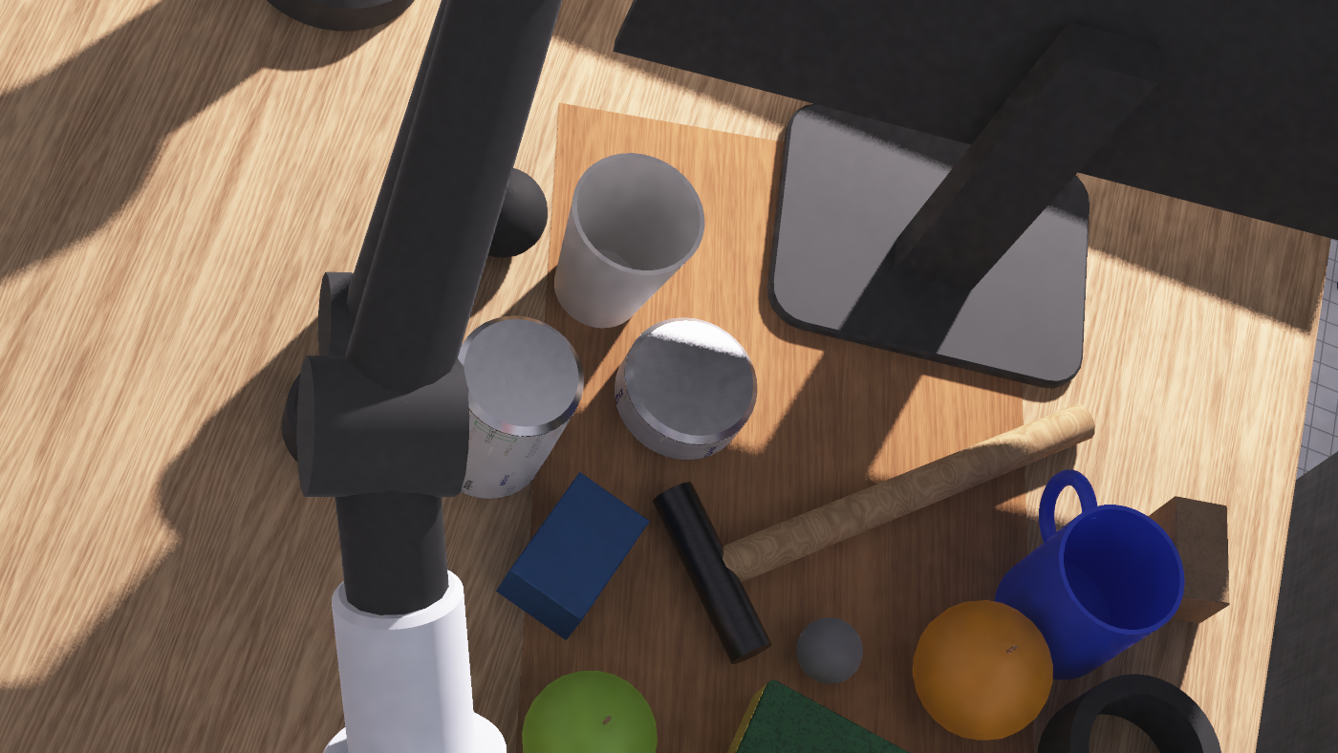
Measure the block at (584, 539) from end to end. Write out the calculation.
Physical size ≈ 8.4 cm
Opposite edges: (531, 615), (614, 497)
Size in pixels = √((614 - 531)² + (615 - 497)²) = 144 px
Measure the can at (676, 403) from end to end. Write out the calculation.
Physical size ≈ 8.8 cm
Opposite edges: (649, 448), (722, 330)
Size in pixels = √((722 - 649)² + (448 - 330)²) = 139 px
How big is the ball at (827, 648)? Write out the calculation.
Physical size ≈ 3.9 cm
Opposite edges: (806, 627), (853, 674)
Size in pixels = √((853 - 806)² + (674 - 627)²) = 66 px
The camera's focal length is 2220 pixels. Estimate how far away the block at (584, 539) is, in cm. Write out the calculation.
Depth = focal length × physical size / size in pixels = 2220 × 8.4 / 144 = 129.5 cm
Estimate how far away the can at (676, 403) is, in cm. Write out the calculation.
Depth = focal length × physical size / size in pixels = 2220 × 8.8 / 139 = 140.5 cm
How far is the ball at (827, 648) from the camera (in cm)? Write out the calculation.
Depth = focal length × physical size / size in pixels = 2220 × 3.9 / 66 = 131.2 cm
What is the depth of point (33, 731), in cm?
121.1
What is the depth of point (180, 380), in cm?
131.3
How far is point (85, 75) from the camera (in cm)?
137.6
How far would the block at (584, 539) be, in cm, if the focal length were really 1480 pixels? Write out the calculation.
Depth = focal length × physical size / size in pixels = 1480 × 8.4 / 144 = 86.3 cm
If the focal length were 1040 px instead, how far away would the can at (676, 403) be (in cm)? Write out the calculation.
Depth = focal length × physical size / size in pixels = 1040 × 8.8 / 139 = 65.8 cm
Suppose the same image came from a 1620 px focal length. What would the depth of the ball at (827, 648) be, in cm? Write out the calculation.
Depth = focal length × physical size / size in pixels = 1620 × 3.9 / 66 = 95.7 cm
